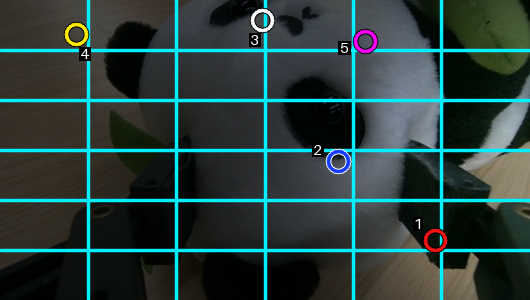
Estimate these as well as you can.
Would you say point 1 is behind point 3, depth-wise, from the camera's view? no
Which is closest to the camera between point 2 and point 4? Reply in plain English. Point 2.
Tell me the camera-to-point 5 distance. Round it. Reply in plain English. Approximately 9 cm.
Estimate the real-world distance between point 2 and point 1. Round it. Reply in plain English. Estimated: 3 cm.
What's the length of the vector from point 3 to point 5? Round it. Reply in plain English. Close to 3 cm.
